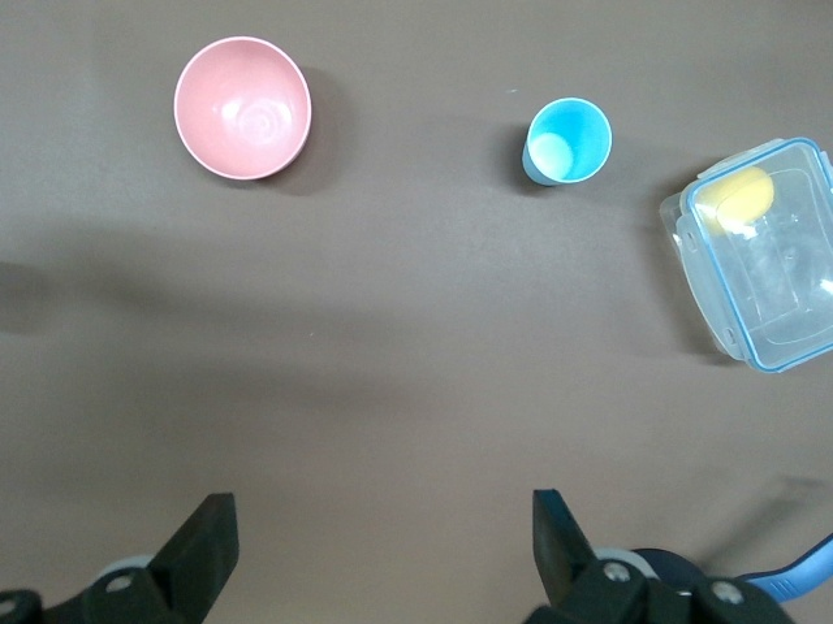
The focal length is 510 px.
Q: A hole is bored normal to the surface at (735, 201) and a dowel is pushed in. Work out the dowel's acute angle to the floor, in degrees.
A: approx. 80°
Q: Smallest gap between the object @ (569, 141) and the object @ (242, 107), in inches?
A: approx. 8 inches
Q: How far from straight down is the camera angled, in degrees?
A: approx. 6°
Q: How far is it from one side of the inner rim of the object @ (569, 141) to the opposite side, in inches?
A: approx. 3 inches
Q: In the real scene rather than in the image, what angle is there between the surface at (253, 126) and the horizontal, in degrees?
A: approx. 7°
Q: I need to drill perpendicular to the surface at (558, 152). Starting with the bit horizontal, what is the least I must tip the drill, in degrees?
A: approx. 88°
